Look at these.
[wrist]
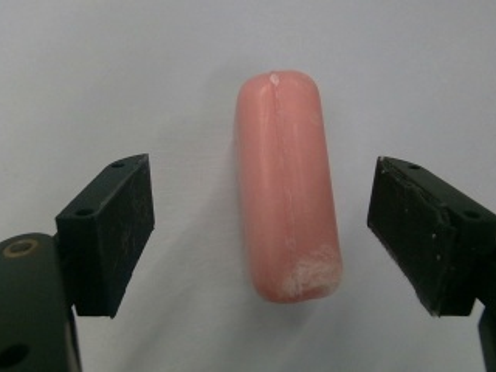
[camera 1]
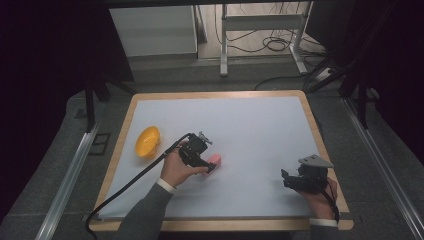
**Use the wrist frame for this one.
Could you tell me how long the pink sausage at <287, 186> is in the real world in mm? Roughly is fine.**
78

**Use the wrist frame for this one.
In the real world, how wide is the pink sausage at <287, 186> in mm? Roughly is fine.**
31

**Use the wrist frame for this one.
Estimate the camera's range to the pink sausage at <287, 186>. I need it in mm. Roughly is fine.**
109

